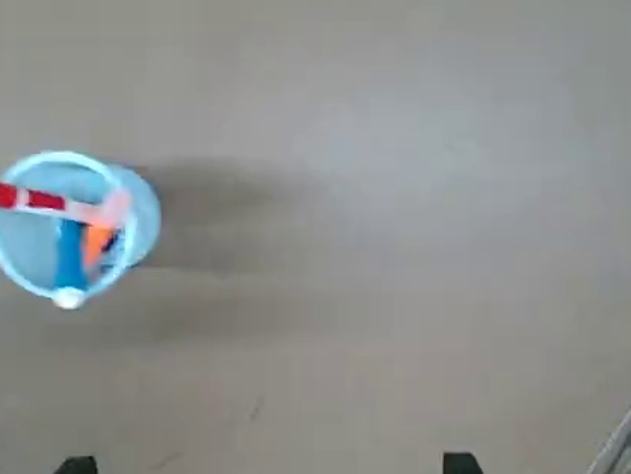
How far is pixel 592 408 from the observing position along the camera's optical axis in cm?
48.2

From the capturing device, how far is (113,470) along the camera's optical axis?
469mm

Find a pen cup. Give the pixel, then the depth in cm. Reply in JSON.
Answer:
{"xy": [65, 233], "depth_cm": 38.2}

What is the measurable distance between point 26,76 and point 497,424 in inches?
18.23

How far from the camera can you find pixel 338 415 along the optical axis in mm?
473

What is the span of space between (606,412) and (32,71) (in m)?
0.53

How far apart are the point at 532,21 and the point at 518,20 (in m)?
0.01

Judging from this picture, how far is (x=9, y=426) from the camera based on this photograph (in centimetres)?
46.3

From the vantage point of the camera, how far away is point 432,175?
45.9 centimetres

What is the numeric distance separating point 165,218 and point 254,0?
178 mm

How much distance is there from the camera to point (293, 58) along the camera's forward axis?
447 millimetres

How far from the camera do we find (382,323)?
18.41 inches

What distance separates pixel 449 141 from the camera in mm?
457

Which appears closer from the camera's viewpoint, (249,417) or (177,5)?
(177,5)

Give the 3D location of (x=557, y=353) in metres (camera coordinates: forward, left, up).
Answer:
(0.476, -0.198, -0.096)

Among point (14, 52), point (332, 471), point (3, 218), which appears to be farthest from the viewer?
point (332, 471)

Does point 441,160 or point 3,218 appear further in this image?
point 441,160

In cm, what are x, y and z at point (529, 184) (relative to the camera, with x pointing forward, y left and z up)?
(46.3, -16.8, 4.1)
